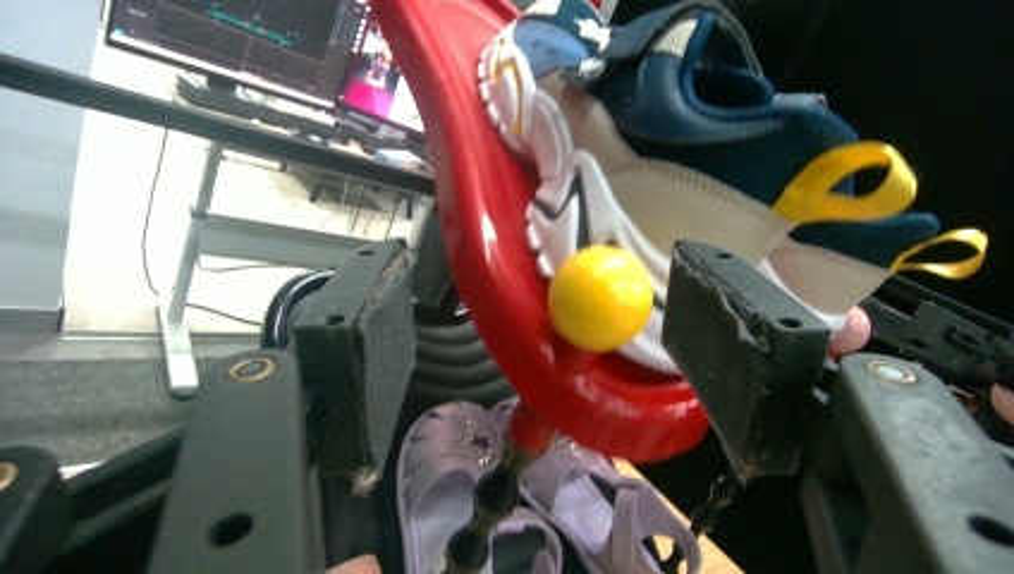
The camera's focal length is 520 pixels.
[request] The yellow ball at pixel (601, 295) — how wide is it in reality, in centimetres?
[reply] 3.3
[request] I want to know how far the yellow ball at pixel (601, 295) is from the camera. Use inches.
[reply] 5.9
